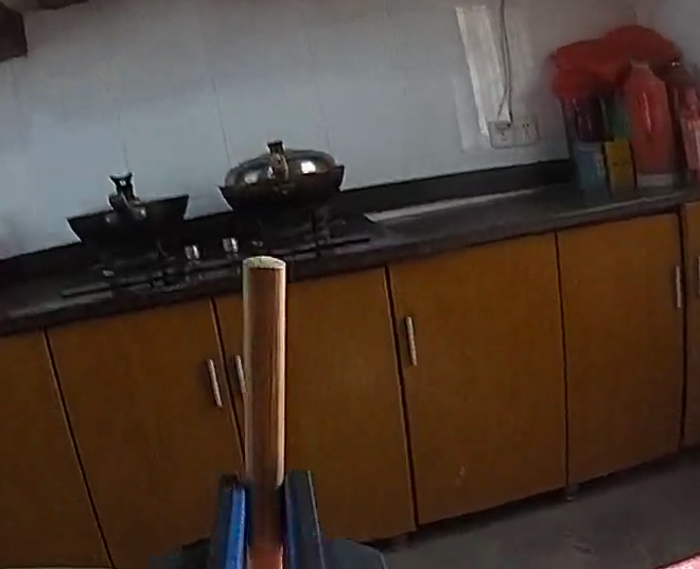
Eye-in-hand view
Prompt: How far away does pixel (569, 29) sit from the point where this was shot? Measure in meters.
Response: 1.939 meters.

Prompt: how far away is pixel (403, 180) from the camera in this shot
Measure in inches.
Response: 75.3 inches.

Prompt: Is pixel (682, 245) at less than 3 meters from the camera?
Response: Yes.

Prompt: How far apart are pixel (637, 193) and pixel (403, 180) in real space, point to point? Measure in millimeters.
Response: 681 millimeters.

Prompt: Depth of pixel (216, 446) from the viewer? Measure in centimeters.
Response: 137.8 centimeters.

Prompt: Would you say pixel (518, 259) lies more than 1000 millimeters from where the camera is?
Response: Yes.

